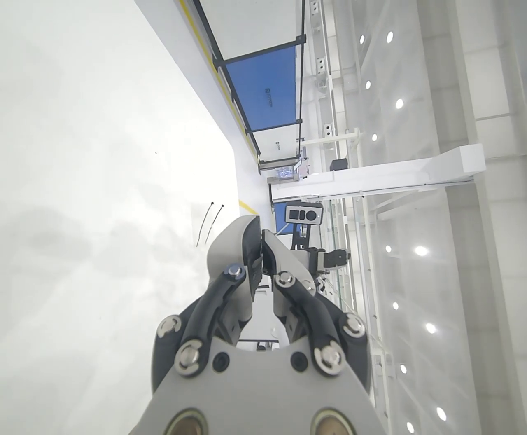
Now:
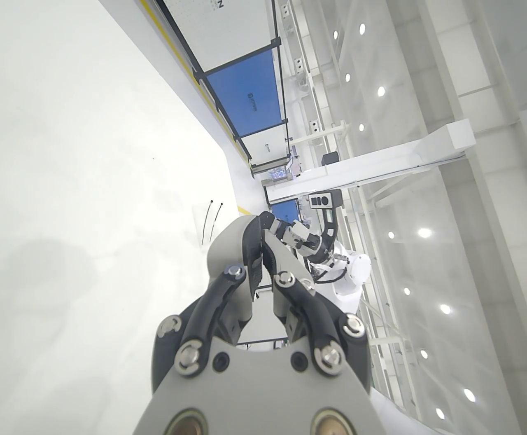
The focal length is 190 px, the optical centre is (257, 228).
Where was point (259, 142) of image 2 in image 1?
[270, 139]
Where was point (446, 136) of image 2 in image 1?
[457, 158]
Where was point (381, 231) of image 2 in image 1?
[379, 244]
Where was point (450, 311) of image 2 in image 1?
[434, 331]
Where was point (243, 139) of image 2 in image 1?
[255, 134]
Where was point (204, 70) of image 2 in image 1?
[224, 58]
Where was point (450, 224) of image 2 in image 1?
[448, 246]
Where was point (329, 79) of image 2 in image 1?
[349, 84]
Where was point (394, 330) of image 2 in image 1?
[377, 342]
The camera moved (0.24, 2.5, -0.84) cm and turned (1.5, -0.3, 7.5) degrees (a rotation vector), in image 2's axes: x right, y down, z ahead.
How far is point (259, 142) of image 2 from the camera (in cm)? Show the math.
Match in image 1: (270, 139)
Lens distortion: small
Without the rotation = (270, 139) rotated by (-1.5, 0.3, -7.5) degrees = (260, 144)
Shift in y = 144 - 142 = 2 px, too small to triangulate
Depth by eye ≈ 318.2 cm
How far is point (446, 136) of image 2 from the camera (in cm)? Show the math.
Match in image 1: (457, 158)
Lens distortion: too large to triangulate
Depth by eye ≈ 209.0 cm
